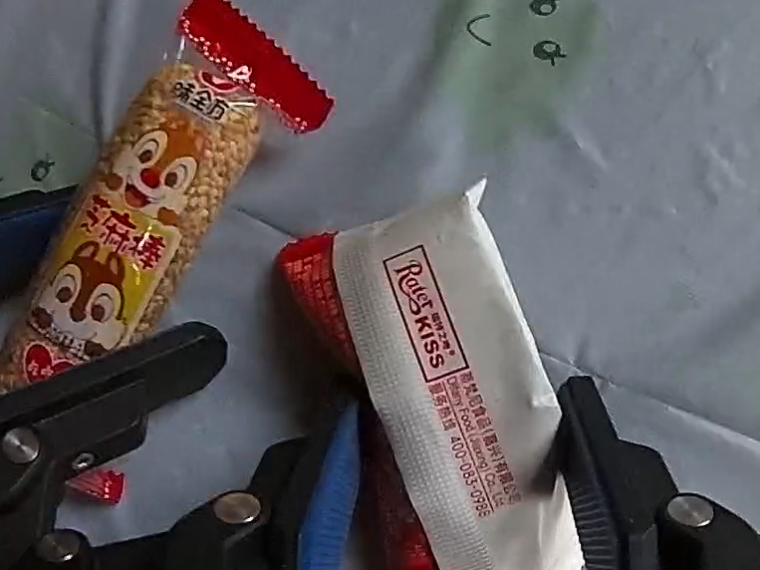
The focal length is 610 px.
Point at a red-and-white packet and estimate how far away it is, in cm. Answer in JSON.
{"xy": [460, 392], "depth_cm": 10.5}
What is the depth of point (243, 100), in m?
0.123
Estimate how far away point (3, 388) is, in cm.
10.1
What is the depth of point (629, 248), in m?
0.132
